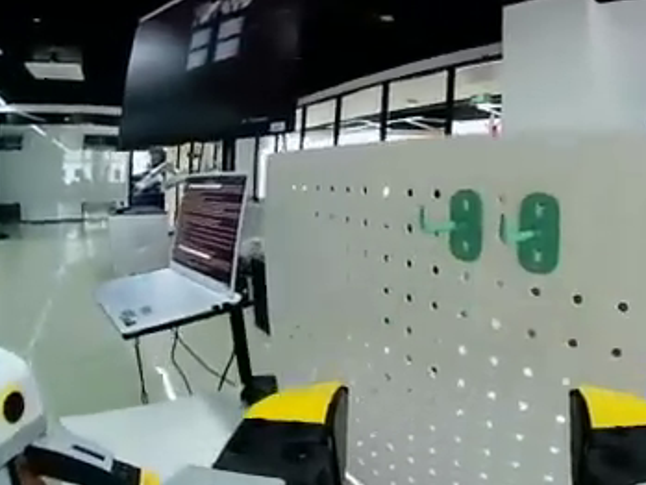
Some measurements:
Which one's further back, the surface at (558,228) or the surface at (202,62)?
surface at (202,62)
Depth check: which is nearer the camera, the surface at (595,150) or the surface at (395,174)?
surface at (595,150)
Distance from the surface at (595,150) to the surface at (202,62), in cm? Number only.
74.7
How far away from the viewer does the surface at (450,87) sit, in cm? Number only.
366.1
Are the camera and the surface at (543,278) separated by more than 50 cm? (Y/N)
N.
